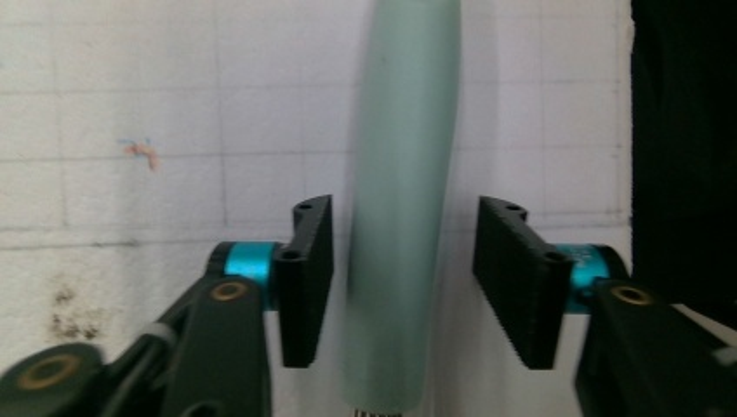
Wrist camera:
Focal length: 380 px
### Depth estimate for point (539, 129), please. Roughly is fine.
Depth: 0.11 m.

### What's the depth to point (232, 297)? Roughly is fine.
0.06 m or so.

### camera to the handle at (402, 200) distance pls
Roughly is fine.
0.09 m from the camera.

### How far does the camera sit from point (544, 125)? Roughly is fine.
About 0.11 m.

